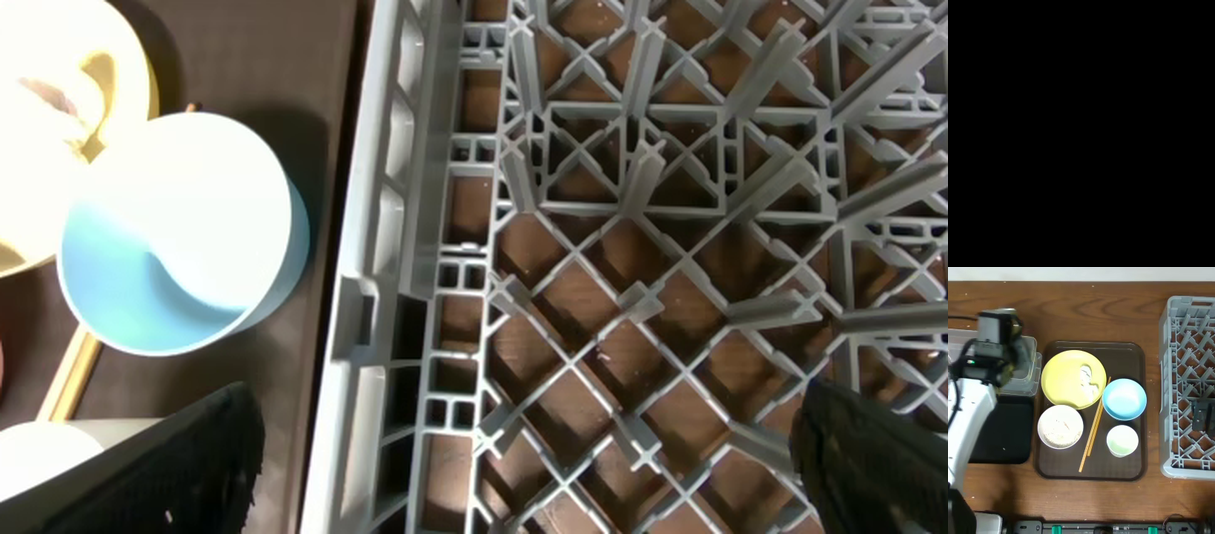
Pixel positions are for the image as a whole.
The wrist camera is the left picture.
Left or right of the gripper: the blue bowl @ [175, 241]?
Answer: Left
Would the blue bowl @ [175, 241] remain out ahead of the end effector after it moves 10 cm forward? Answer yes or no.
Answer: Yes
